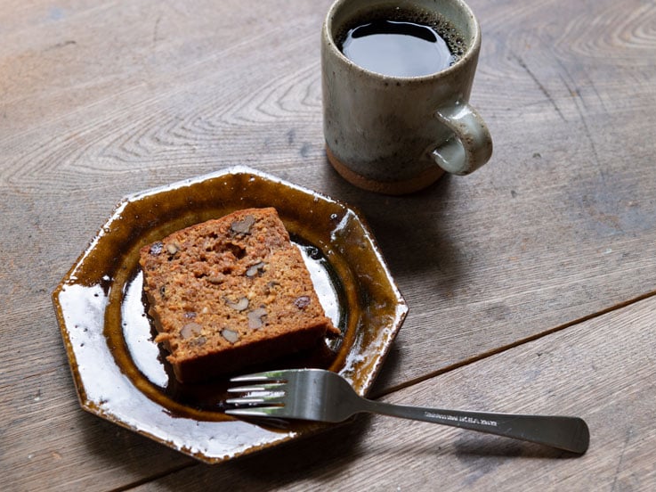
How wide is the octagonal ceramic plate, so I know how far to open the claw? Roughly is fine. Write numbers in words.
sixteen centimetres
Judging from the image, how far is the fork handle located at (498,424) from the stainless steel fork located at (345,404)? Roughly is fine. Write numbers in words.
seven centimetres
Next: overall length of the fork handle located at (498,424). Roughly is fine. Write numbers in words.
eleven centimetres
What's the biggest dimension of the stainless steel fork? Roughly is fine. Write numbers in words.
seventeen centimetres
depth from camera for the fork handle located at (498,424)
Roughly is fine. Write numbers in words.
fifty-two centimetres
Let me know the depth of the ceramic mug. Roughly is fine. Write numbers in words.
fifty-six centimetres
